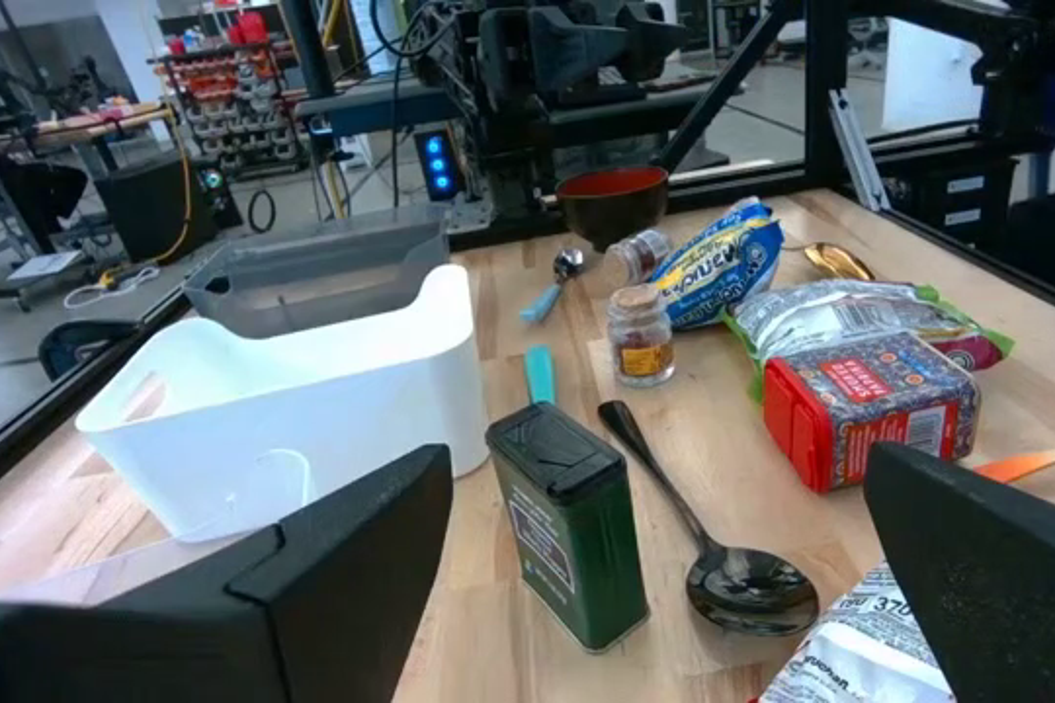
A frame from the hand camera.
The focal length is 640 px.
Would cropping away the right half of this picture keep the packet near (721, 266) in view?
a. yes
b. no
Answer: b.
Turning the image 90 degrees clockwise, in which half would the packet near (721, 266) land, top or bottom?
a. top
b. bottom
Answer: b.
